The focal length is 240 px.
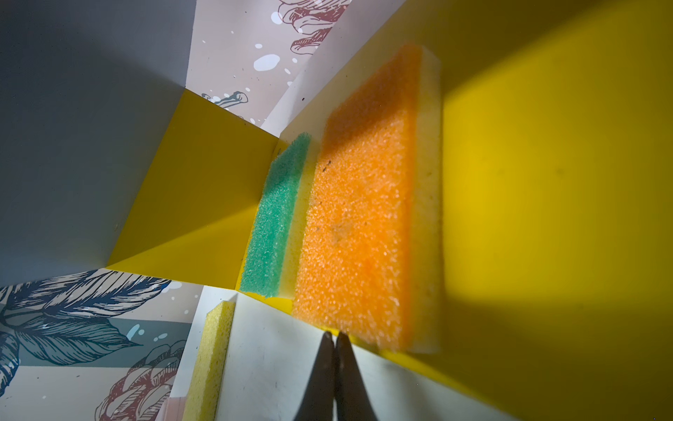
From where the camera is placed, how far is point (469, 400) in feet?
0.24

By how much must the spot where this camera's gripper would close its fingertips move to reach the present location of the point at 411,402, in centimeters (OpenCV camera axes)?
(2.9, 1.8, -0.6)

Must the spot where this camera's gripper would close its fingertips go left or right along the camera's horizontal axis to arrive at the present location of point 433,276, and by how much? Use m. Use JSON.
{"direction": "right", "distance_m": 0.033}

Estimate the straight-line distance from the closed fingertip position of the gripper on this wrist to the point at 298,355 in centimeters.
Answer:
7.9

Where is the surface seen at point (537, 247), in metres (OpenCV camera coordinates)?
(0.053, 0.010, 0.062)

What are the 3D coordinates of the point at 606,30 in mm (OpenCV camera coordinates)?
(74, -45, 64)

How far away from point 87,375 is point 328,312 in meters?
0.65

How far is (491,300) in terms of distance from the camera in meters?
0.07

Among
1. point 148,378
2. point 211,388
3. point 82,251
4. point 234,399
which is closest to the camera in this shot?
point 82,251

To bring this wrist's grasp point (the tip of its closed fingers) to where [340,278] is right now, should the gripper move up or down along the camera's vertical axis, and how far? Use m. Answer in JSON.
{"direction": "up", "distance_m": 0.024}

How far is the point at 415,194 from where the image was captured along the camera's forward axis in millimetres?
80

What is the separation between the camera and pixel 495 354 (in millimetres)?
64

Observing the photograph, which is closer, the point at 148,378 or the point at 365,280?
the point at 365,280

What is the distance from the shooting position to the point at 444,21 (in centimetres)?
12.1

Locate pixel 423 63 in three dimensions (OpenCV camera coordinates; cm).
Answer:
(3.7, -5.7, 10.1)

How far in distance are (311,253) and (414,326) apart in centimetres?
6.2

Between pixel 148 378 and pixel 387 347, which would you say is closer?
pixel 387 347

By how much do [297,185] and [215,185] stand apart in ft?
0.54

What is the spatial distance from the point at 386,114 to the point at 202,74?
1.865ft

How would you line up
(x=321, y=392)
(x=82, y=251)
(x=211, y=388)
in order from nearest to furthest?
(x=321, y=392)
(x=82, y=251)
(x=211, y=388)

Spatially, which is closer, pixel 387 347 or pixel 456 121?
pixel 387 347

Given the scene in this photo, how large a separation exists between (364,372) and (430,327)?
2.19 inches

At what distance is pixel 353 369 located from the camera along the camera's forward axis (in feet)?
0.24

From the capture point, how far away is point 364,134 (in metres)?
0.11

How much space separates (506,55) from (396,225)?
0.235 ft

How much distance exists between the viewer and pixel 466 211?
0.267ft

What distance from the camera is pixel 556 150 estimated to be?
65 millimetres
